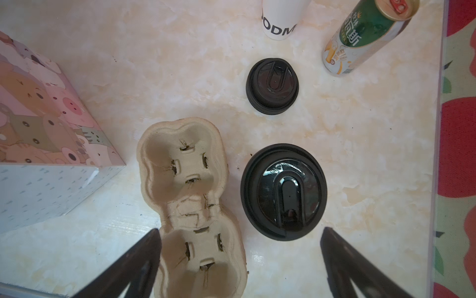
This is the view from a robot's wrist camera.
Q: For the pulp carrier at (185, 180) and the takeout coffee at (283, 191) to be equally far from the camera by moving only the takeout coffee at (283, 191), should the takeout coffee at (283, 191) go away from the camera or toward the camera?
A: away from the camera
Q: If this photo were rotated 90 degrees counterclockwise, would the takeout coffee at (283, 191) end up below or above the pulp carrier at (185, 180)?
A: above
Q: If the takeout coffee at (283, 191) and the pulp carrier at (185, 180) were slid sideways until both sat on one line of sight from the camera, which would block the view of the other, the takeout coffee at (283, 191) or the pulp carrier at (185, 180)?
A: the takeout coffee
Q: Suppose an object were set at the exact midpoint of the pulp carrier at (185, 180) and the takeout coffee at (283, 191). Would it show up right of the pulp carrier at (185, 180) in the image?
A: yes
